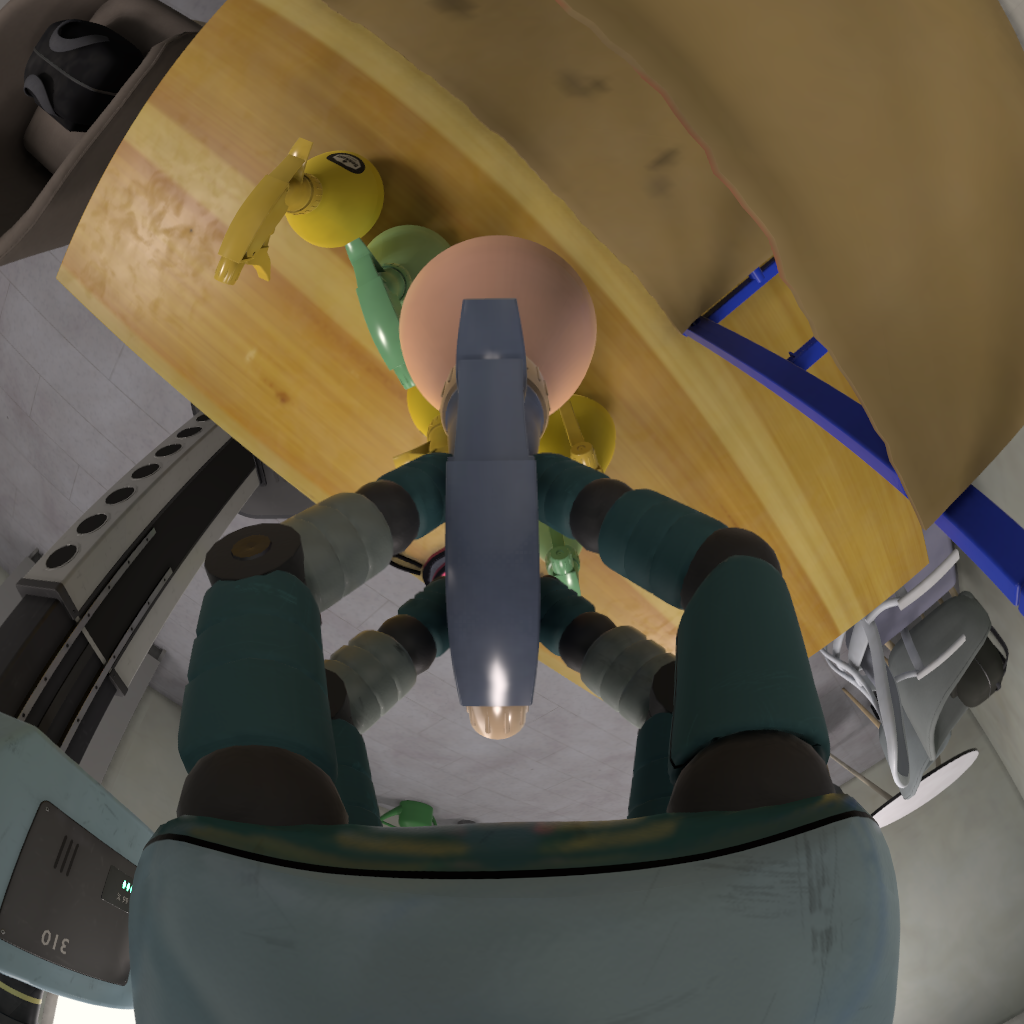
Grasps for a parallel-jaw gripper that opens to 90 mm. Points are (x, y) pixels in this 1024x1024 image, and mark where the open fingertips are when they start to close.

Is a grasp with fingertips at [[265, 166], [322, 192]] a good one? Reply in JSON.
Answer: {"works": true}

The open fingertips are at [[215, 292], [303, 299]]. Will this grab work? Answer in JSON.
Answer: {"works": false, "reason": "off_balance"}

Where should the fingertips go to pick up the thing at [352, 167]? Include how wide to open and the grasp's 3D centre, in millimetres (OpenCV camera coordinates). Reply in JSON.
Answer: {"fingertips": [[223, 206], [292, 265]], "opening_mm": 69, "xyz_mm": [-168, -182, 258]}

